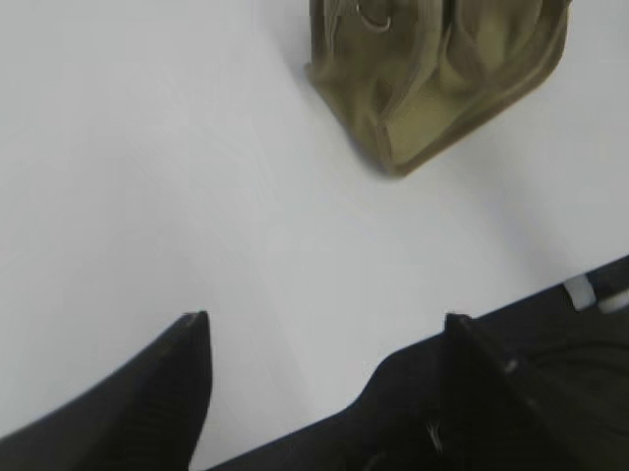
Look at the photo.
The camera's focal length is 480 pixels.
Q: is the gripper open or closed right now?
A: It's open, with a wide gap between the two dark fingers.
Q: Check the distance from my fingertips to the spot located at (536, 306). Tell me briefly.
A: Looks like 0.368 meters.
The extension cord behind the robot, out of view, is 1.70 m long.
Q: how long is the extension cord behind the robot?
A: The extension cord is 1.70 m long.
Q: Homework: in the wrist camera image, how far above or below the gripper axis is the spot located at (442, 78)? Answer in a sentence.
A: Move 0.034 meters up.
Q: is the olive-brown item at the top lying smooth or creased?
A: It's creased, with visible folds in it.
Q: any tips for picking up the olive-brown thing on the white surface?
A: Pinch it gently by a raised fold, since it looks soft and crumpled.
